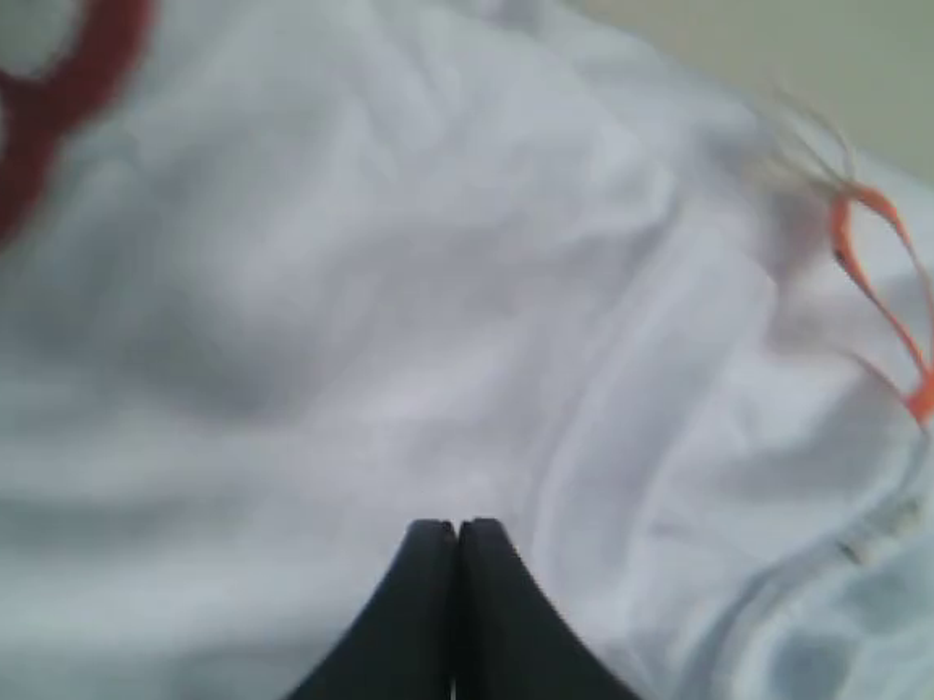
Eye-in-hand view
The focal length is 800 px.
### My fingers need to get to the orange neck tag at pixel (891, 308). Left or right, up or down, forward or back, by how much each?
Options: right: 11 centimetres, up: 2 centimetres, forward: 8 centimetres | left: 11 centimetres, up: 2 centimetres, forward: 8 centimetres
right: 11 centimetres, up: 2 centimetres, forward: 8 centimetres

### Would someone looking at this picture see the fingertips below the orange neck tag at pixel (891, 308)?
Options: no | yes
yes

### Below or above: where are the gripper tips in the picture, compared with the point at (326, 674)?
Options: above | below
above

